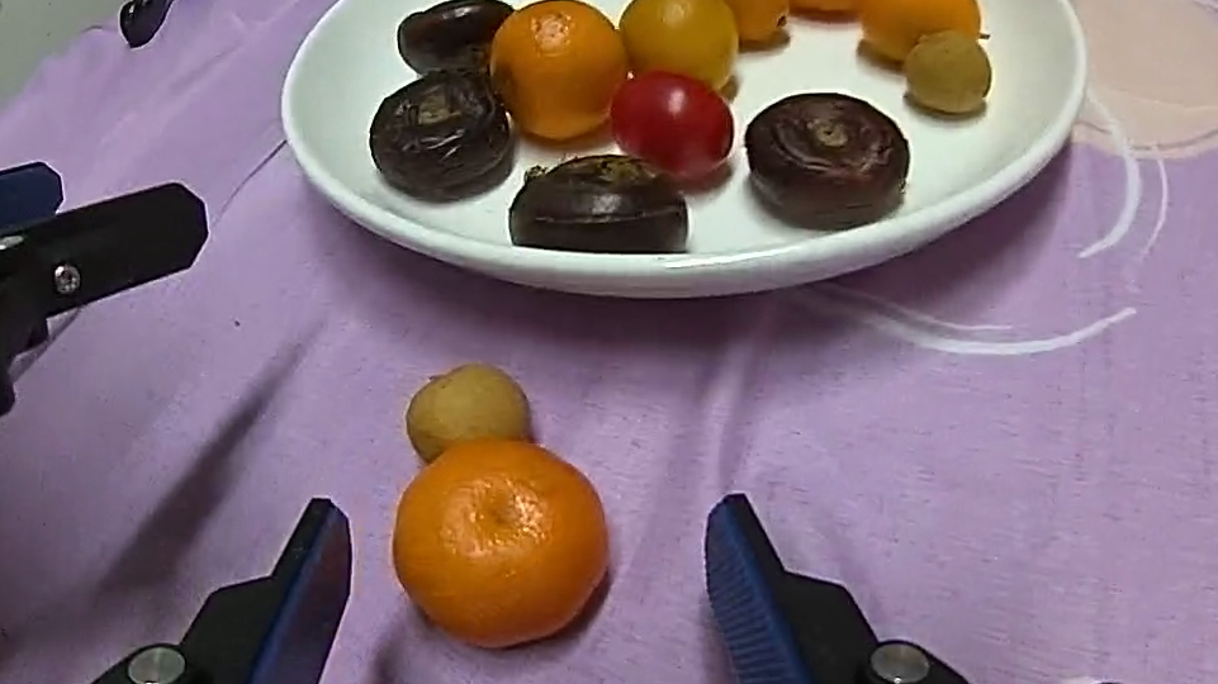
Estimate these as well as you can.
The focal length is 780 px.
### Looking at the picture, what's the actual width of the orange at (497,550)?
From the image, the width of the orange at (497,550) is estimated at 3.8 centimetres.

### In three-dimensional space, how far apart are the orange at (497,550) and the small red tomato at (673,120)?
The orange at (497,550) and the small red tomato at (673,120) sit about 11.5 centimetres from each other.

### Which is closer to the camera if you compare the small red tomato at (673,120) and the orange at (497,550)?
The small red tomato at (673,120) and the orange at (497,550) differ in depth, and the closer of them is the orange.

